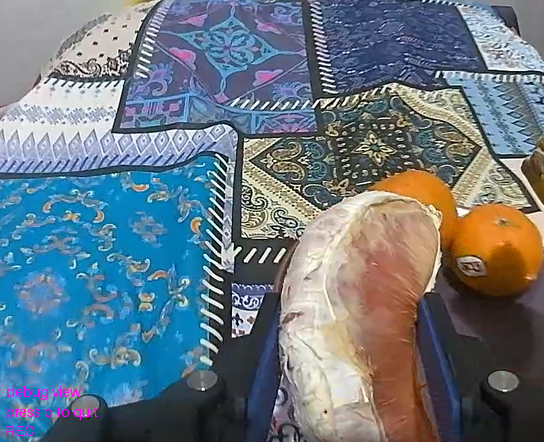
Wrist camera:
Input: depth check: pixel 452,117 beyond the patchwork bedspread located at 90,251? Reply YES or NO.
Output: YES
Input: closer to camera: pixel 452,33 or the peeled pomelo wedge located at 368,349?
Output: the peeled pomelo wedge located at 368,349
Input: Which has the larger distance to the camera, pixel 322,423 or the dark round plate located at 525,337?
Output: the dark round plate located at 525,337
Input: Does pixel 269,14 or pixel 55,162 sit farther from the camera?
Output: pixel 269,14
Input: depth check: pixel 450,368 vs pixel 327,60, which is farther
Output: pixel 327,60
